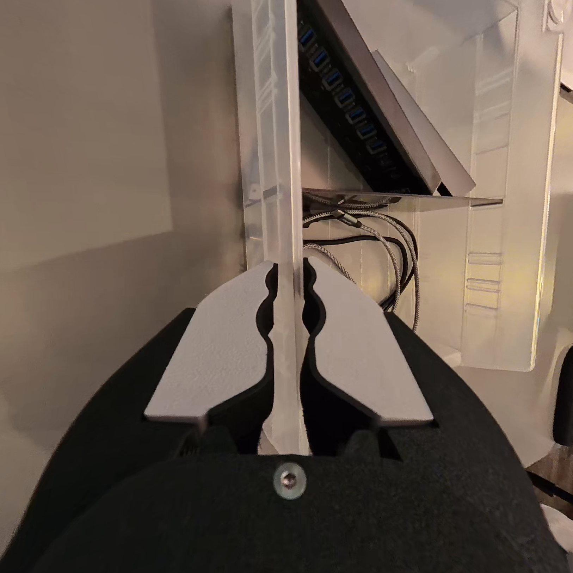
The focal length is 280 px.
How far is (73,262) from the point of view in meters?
0.166

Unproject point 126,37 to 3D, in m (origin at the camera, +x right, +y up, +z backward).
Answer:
(-0.092, 0.144, -0.163)

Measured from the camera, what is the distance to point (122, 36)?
0.533 ft

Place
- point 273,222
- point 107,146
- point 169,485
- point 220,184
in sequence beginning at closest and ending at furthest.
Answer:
point 169,485 < point 273,222 < point 107,146 < point 220,184

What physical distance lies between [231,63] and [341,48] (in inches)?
2.95

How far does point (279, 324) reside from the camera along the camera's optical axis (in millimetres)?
147

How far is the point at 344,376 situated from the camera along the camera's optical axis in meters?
0.073

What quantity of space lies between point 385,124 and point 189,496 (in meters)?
0.215

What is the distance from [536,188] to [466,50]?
12.8cm

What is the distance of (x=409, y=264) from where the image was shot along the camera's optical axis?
0.937 ft

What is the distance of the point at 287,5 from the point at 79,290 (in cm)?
17.7

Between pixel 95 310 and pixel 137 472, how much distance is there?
5.87 inches

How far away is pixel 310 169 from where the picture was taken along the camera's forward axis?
22.4cm

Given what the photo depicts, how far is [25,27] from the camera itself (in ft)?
0.475

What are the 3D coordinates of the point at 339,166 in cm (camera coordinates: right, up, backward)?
(4.5, 10.1, -23.6)

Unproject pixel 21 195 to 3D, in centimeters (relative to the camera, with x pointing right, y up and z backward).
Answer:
(-14.0, 4.9, -15.3)

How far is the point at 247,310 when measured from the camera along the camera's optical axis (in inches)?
3.73

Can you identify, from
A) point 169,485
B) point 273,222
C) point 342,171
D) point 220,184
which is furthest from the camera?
point 342,171

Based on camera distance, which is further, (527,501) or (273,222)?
(273,222)

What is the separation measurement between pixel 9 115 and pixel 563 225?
64.3 cm

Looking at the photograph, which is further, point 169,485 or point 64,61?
point 64,61

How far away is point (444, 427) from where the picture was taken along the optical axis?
62mm
